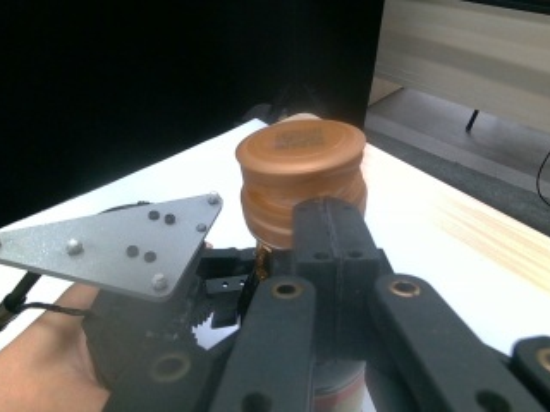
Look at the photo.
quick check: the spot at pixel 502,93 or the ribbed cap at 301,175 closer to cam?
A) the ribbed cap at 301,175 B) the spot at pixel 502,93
A
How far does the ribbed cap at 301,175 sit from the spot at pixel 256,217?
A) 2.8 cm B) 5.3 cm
A
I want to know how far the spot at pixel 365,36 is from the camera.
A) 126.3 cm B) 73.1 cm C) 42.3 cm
A
